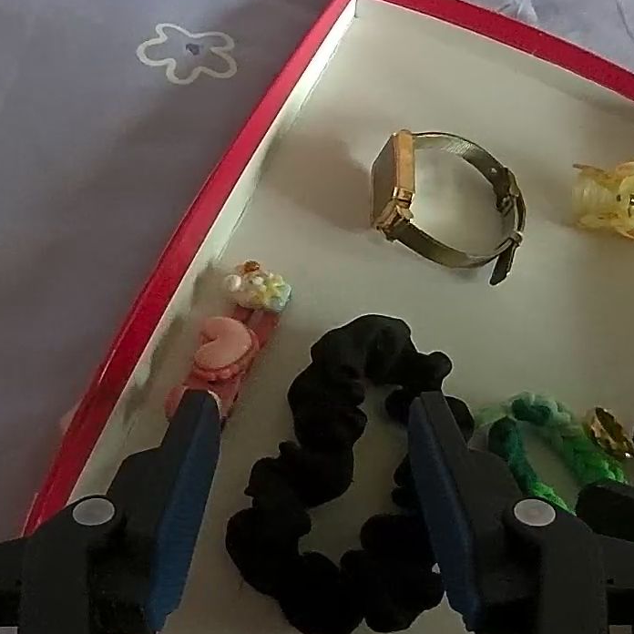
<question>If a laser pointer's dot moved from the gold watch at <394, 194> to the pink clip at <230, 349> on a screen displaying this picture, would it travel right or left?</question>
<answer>left</answer>
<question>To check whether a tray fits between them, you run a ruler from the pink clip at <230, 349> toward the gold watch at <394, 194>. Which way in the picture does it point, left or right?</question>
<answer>right</answer>
